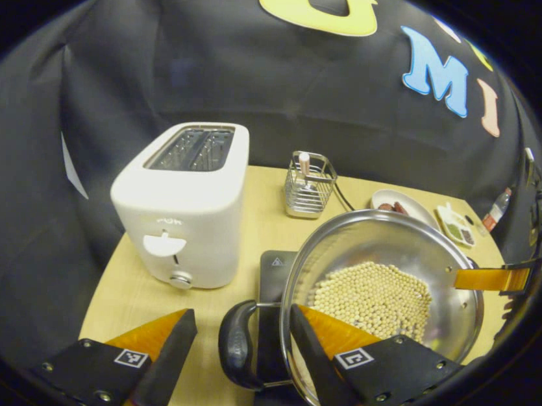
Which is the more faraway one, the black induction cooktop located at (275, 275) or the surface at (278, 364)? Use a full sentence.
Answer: Comparing the surface at (278, 364) and the black induction cooktop located at (275, 275), the more distant object is the black induction cooktop located at (275, 275).
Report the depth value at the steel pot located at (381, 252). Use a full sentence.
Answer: The distance from the camera to the steel pot located at (381, 252) comes out to 9 in.
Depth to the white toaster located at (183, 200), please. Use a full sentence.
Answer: The white toaster located at (183, 200) sits 5 in from the camera.
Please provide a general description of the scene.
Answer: The scene shows a light wooden table holding kitchen items, including a white appliance with slots on top, a wire basket, and a metal pot containing small pale round pieces. Behind the table hangs a dark cloth decorated with colourful letters. Parts of a gripper with orange and black fingers are visible in the foreground.
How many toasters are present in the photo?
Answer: There is one toaster in the photo.
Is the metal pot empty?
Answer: No, it is not.
